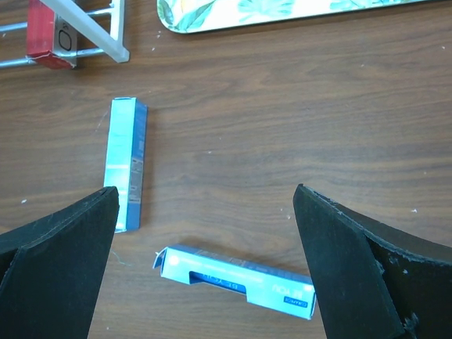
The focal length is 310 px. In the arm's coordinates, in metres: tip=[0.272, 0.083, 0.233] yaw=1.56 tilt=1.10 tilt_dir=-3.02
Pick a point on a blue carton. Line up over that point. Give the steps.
Blue carton: at (127, 112)
Where the gripper would land: (252, 210)
Gap right in the image ~ -0.142 m
Gap up in the image ~ 0.115 m
Image right, in the arm's axes = (cos(yaw), sin(yaw)) = (cos(1.56), sin(1.56)) = (0.011, 1.000)
Image up, in the arm's axes = (-sin(yaw), cos(yaw)) = (-1.000, 0.011)
Move = gap right * image right + gap up * image up = -0.142 * (0.011, 1.000) + 0.115 * (-1.000, 0.011) = (-0.117, -0.141) m
New position = tip + move = (0.272, 0.083) + (-0.117, -0.141) = (0.155, -0.058) m
Length of the move = sqrt((-0.117)**2 + (-0.141)**2) = 0.183 m
Lined up before moving (within 0.02 m)? 0.183 >= 0.02, so no
